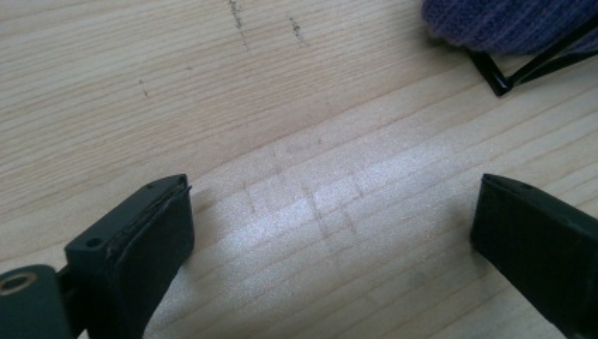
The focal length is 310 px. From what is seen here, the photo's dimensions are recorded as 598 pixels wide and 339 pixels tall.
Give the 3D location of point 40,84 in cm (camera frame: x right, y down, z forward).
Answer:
(-10.2, -3.4, 12.0)

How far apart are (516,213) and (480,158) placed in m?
0.041

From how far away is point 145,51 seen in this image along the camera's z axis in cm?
12.3

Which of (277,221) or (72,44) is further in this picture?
(72,44)

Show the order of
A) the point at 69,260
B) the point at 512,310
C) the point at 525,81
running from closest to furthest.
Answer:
the point at 69,260 < the point at 512,310 < the point at 525,81

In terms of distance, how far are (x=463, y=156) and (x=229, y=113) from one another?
0.282 ft

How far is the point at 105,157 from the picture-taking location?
0.362 feet

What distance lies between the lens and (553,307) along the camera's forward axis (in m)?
0.064

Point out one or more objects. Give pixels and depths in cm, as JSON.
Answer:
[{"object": "rack", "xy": [536, 67], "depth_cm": 10.3}]

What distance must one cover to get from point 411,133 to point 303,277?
0.063 metres

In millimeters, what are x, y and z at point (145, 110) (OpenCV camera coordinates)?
(-58, -22, 116)

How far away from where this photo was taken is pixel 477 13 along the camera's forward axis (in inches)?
3.64

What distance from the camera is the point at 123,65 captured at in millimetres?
121

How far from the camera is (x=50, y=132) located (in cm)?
11.4

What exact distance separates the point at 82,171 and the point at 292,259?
0.081 metres

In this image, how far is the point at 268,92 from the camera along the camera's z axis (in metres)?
0.117

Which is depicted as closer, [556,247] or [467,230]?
[556,247]

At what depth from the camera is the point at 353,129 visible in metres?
0.112
